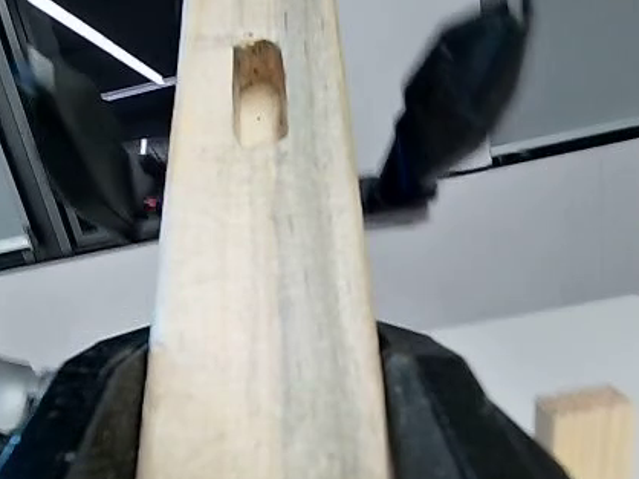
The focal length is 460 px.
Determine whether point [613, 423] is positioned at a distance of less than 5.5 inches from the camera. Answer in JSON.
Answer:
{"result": false}
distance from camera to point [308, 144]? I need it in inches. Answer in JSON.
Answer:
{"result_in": 3.9}
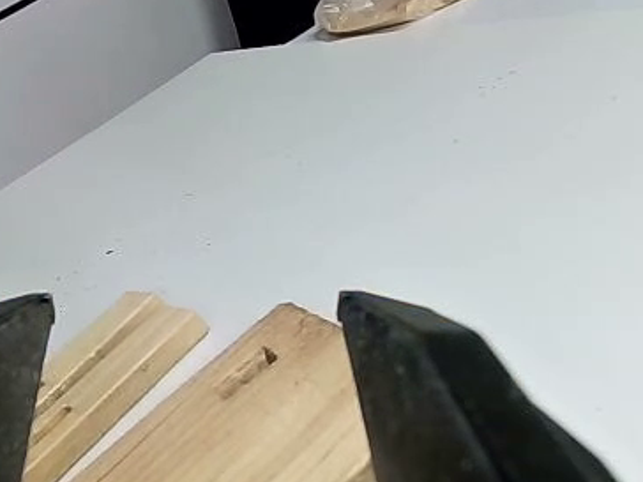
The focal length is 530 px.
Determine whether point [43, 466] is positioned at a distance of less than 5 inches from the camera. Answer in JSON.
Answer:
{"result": false}
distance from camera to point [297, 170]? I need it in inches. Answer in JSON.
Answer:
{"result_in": 17.8}
